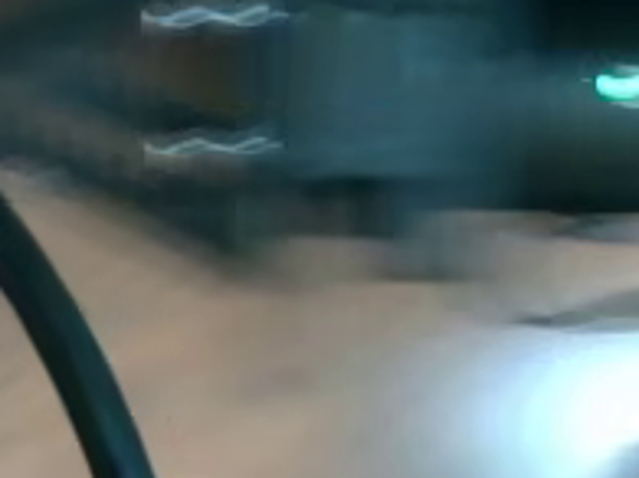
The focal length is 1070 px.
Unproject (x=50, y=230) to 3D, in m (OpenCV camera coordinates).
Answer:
(-0.093, -0.003, 0.364)

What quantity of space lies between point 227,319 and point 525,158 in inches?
8.62

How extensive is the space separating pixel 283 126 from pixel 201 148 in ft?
0.05

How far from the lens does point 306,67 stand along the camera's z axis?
17.5 cm

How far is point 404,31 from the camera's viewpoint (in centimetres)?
18.7

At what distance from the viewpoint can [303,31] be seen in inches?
6.86

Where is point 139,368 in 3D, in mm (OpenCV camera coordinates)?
(-65, 46, 374)

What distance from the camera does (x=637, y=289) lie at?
0.61 meters

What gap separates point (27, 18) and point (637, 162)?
113mm

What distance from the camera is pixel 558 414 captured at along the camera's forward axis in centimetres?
53.1

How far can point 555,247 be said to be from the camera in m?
0.57

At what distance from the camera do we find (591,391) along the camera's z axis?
0.56 metres

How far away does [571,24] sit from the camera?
20.2 cm

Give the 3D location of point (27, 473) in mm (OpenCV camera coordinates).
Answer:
(-95, 76, 332)

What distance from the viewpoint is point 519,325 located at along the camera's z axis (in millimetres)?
530
